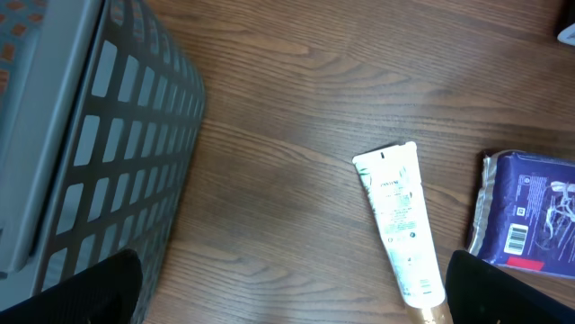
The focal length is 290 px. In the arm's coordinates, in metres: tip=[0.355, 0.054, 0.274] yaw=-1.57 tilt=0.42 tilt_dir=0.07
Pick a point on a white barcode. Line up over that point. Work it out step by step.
White barcode: pixel (514, 236)
Where the gripper would land: (293, 181)
Offset right in the picture ~ 0.243 m
Offset up in the picture ~ -0.051 m
Picture right, in the arm's axes = (cos(yaw), sin(yaw)) = (cos(-1.57), sin(-1.57)) = (0.001, -1.000)
Picture up, in the arm's axes = (-sin(yaw), cos(yaw)) = (1.000, 0.001)
Move = offset right * picture right + offset up * picture up = 0.243 * (0.001, -1.000) + (-0.051) * (1.000, 0.001) = (-0.051, -0.243) m
Target = tip + move = (0.355, 0.054) + (-0.051, -0.243) = (0.304, -0.189) m
Distance to move = sqrt((-0.051)**2 + (-0.243)**2) = 0.248 m
Lined up before moving (within 0.02 m)? 0.248 >= 0.02, so no
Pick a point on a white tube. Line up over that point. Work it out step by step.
White tube: pixel (400, 229)
Where the gripper would land: (293, 181)
Offset right in the picture ~ 0.124 m
Offset up in the picture ~ -0.049 m
Picture right, in the arm's axes = (cos(yaw), sin(yaw)) = (cos(-1.57), sin(-1.57)) = (0.001, -1.000)
Picture up, in the arm's axes = (-sin(yaw), cos(yaw)) = (1.000, 0.001)
Move = offset right * picture right + offset up * picture up = 0.124 * (0.001, -1.000) + (-0.049) * (1.000, 0.001) = (-0.049, -0.124) m
Target = tip + move = (0.355, 0.054) + (-0.049, -0.124) = (0.306, -0.070) m
Distance to move = sqrt((-0.049)**2 + (-0.124)**2) = 0.133 m
Lined up before moving (within 0.02 m)? 0.133 >= 0.02, so no
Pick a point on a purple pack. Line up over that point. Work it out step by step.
Purple pack: pixel (530, 211)
Where the gripper would land: (293, 181)
Offset right in the picture ~ 0.257 m
Offset up in the picture ~ -0.023 m
Picture right, in the arm's axes = (cos(yaw), sin(yaw)) = (cos(-1.57), sin(-1.57)) = (0.001, -1.000)
Picture up, in the arm's axes = (-sin(yaw), cos(yaw)) = (1.000, 0.001)
Move = offset right * picture right + offset up * picture up = 0.257 * (0.001, -1.000) + (-0.023) * (1.000, 0.001) = (-0.023, -0.257) m
Target = tip + move = (0.355, 0.054) + (-0.023, -0.257) = (0.332, -0.203) m
Distance to move = sqrt((-0.023)**2 + (-0.257)**2) = 0.258 m
Lined up before moving (within 0.02 m)? 0.258 >= 0.02, so no
